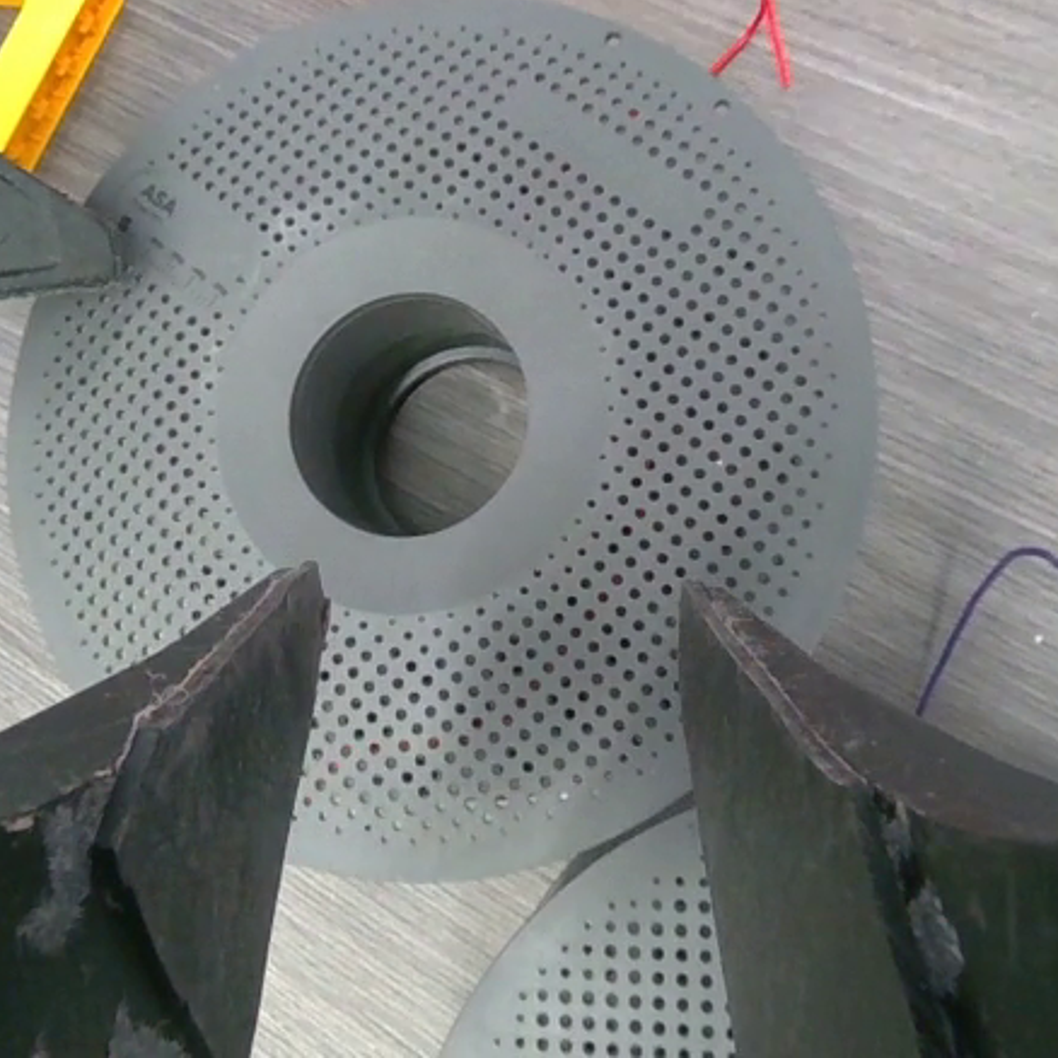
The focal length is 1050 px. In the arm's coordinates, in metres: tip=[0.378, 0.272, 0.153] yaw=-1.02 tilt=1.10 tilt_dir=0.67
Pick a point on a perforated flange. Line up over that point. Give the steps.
Perforated flange: pixel (605, 974)
Going straight down, the gripper lands at: (575, 629)
Offset right in the picture ≈ 0.004 m
Offset up in the picture ≈ -0.068 m
Picture right, in the arm's axes = (cos(yaw), sin(yaw)) = (cos(-1.02), sin(-1.02)) = (0.523, -0.852)
Picture up, in the arm's axes = (-sin(yaw), cos(yaw)) = (0.852, 0.523)
Move = offset right × picture right + offset up × picture up = 0.004 × (0.523, -0.852) + (-0.068) × (0.852, 0.523) = (-0.056, -0.039) m
Goal = tip + move = (0.378, 0.272) + (-0.056, -0.039) = (0.322, 0.233) m
Length of the move = √((-0.056)² + (-0.039)²) = 0.068 m
Already lined up (within 0.02 m)? 0.068 ≥ 0.02, so no
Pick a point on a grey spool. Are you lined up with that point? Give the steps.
Grey spool: pixel (455, 182)
Going straight down, the gripper lands at: (575, 629)
Offset right in the picture ≈ -0.026 m
Offset up in the picture ≈ 0.101 m
Picture right, in the arm's axes = (cos(yaw), sin(yaw)) = (cos(-1.02), sin(-1.02)) = (0.523, -0.852)
Picture up, in the arm's axes = (-sin(yaw), cos(yaw)) = (0.852, 0.523)
Move = offset right × picture right + offset up × picture up = -0.026 × (0.523, -0.852) + 0.101 × (0.852, 0.523) = (0.072, 0.075) m
Goal = tip + move = (0.378, 0.272) + (0.072, 0.075) = (0.450, 0.347) m
Length of the move = √(0.072² + 0.075²) = 0.104 m
Lined up (within 0.02 m)? 0.104 ≥ 0.02, so no
